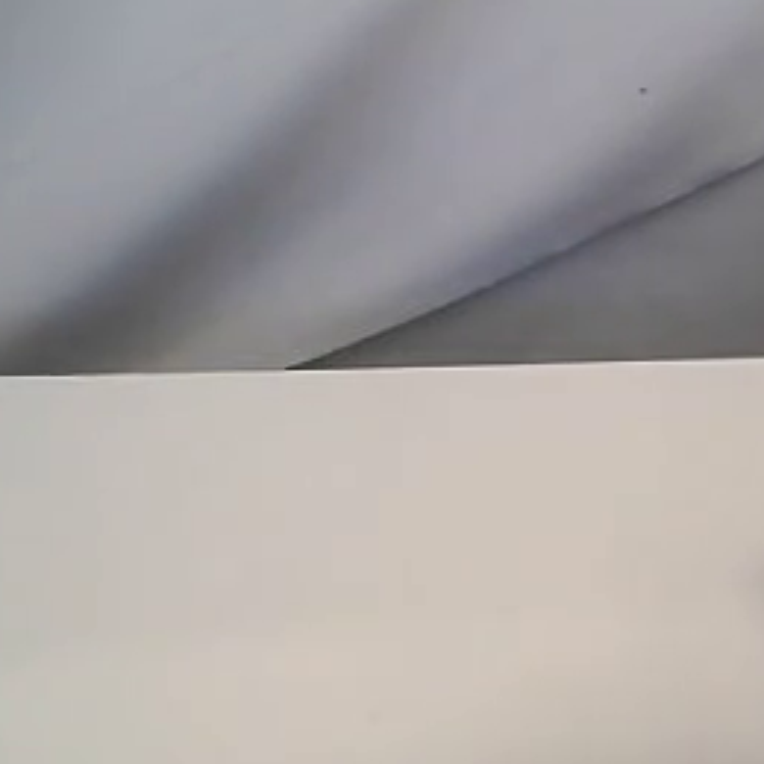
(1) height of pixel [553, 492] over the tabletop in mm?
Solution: It's 0 mm up.
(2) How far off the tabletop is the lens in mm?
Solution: The camera is at 277 mm.
